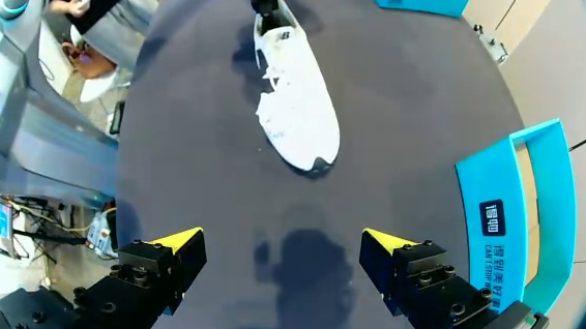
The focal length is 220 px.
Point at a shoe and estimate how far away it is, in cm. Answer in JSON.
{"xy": [295, 111], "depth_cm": 27.3}
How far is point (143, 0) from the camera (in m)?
0.821
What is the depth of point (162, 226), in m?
0.318
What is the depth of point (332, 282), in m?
0.271
